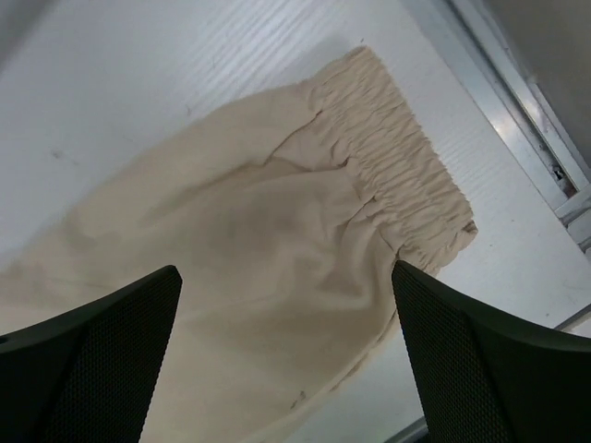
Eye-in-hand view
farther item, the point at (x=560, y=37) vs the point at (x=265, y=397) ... the point at (x=265, y=397)
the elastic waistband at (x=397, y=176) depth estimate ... 0.247 metres
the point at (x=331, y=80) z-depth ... 0.231 metres
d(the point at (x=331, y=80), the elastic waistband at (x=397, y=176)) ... 0.077 metres
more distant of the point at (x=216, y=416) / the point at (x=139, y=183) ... the point at (x=216, y=416)
